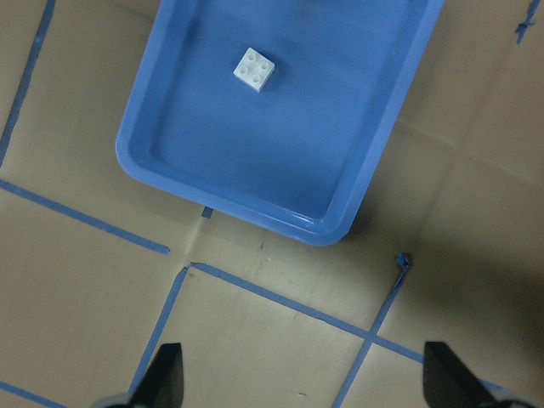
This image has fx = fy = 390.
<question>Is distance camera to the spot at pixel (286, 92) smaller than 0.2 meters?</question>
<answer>No.</answer>
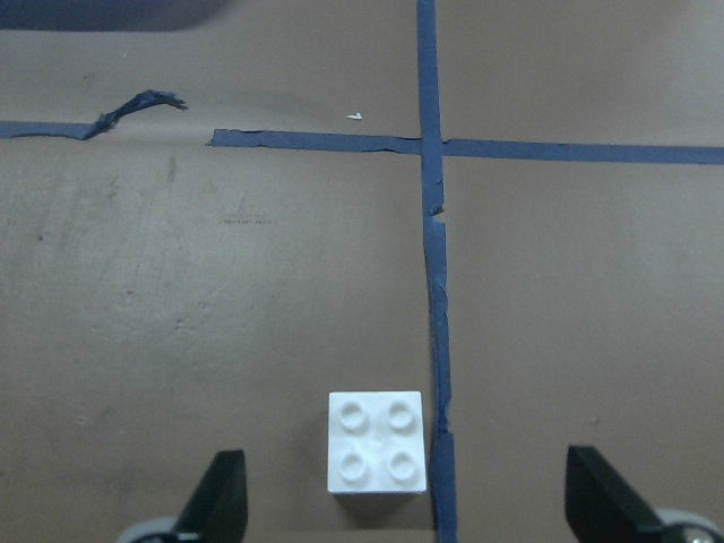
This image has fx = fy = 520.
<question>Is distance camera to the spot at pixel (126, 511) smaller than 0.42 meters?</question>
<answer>Yes.</answer>
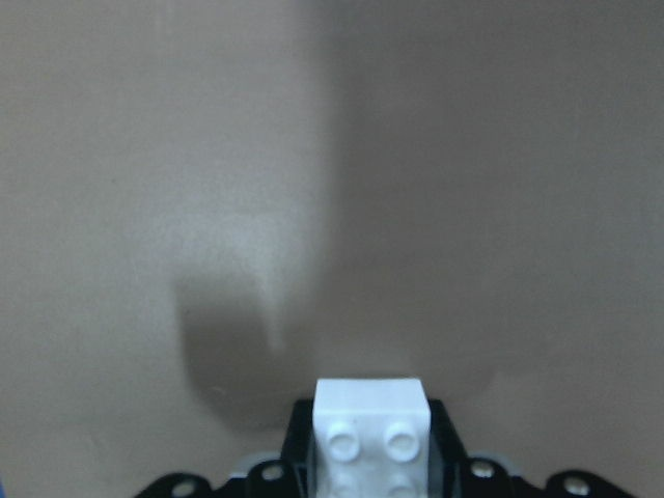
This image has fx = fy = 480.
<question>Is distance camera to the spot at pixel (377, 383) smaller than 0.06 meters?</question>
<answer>No.</answer>
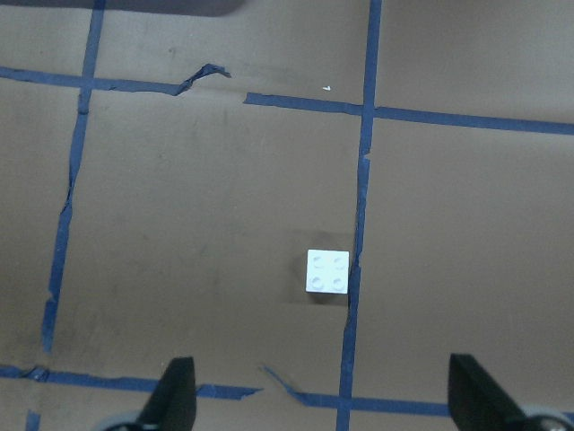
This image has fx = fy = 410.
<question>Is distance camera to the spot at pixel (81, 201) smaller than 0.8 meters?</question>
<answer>Yes.</answer>
